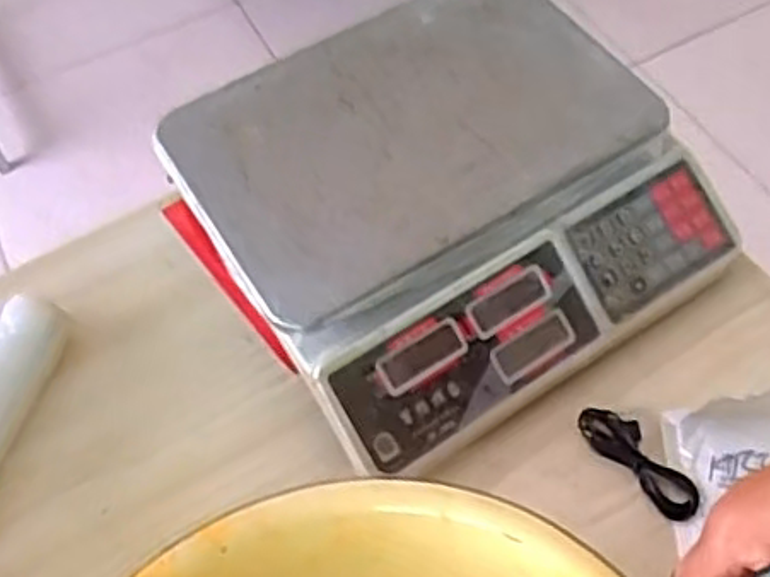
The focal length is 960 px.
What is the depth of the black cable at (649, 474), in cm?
63.7
